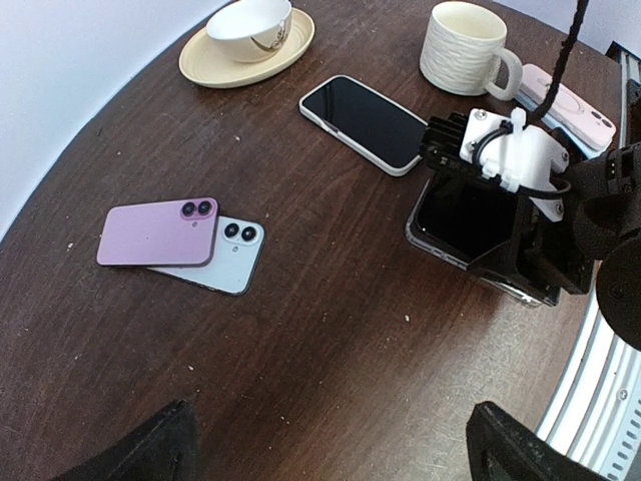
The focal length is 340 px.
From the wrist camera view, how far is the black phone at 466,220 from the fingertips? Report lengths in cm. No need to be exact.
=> Roughly 22 cm
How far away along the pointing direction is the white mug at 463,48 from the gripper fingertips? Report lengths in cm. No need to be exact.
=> Roughly 30 cm
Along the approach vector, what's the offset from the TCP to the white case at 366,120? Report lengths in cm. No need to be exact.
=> Roughly 31 cm
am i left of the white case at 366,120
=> Yep
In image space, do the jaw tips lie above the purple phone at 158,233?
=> Nope
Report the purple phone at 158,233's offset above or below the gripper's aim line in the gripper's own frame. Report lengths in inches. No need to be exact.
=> Down: 1 in
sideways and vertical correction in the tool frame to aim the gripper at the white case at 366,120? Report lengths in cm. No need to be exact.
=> Right: 3 cm, up: 7 cm
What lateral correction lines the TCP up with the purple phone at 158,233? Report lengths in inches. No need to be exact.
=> Left: 7 in
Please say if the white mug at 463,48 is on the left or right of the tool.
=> Right
